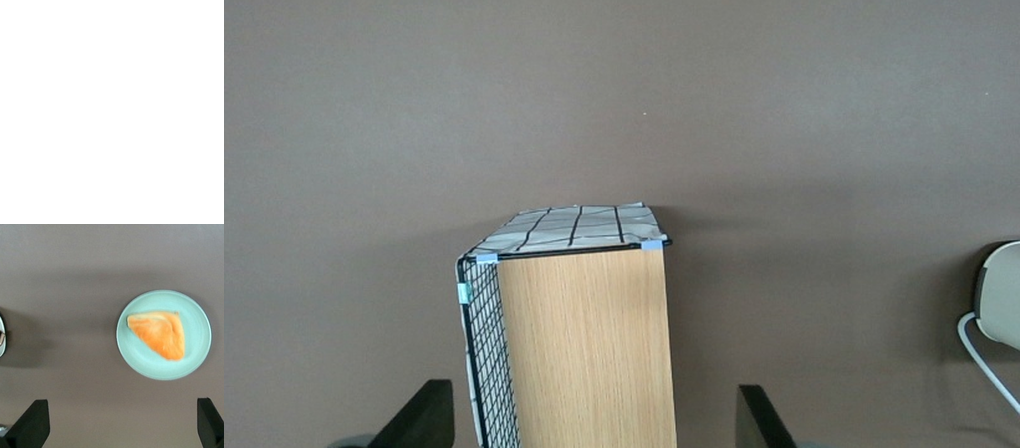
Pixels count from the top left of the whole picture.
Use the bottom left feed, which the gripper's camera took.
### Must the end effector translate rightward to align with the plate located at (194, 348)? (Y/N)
Y

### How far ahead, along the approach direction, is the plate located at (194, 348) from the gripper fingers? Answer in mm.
382 mm along the approach axis.

